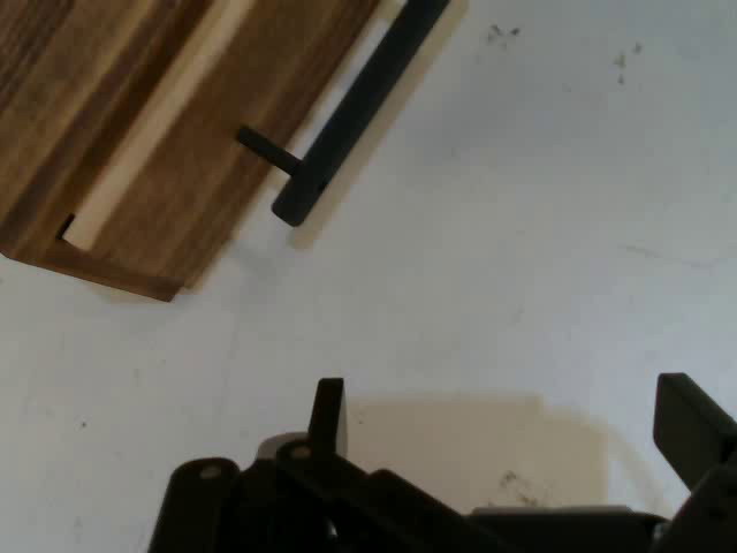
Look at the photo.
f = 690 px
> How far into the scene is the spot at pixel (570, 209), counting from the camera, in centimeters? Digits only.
39.2
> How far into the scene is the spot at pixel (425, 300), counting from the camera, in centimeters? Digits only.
40.3
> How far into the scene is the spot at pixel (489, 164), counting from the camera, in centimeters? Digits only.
40.8
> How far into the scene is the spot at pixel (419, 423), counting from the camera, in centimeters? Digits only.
39.1
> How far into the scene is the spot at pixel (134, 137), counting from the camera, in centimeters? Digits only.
33.0
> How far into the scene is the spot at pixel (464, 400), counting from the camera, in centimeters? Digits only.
38.7
